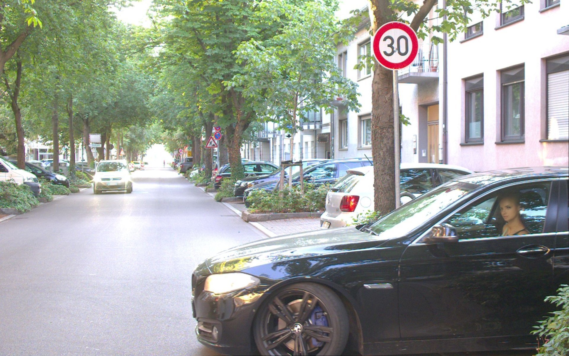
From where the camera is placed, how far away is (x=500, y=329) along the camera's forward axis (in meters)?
7.32

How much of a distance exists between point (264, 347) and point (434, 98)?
2799 cm

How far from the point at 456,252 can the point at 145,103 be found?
71660mm

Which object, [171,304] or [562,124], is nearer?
[171,304]

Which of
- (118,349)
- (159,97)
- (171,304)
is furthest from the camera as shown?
(159,97)

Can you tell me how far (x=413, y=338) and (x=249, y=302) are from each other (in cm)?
118

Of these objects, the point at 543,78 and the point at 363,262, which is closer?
the point at 363,262

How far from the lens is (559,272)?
7.17 m

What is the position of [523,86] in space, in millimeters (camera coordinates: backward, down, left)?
(-27214, -2347, -6452)

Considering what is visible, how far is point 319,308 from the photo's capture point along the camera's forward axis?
23.9 feet

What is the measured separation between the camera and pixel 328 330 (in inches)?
283

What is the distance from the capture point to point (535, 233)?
7.40 metres

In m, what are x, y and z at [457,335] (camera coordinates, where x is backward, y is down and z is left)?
(-7.20, 1.13, -1.24)

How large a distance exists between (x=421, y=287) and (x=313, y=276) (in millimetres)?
754

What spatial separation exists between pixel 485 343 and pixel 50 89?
3786 centimetres

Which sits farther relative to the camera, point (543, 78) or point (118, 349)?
point (543, 78)

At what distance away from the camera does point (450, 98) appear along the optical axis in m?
32.0

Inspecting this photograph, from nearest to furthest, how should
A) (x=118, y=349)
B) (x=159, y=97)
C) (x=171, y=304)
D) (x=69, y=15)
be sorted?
1. (x=118, y=349)
2. (x=171, y=304)
3. (x=69, y=15)
4. (x=159, y=97)

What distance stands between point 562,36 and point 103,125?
5908 cm

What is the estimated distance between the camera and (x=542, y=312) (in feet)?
24.2

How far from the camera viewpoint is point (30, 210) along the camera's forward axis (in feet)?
103

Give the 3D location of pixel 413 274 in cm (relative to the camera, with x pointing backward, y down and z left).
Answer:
(-719, 70, -93)

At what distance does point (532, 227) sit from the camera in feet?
29.1
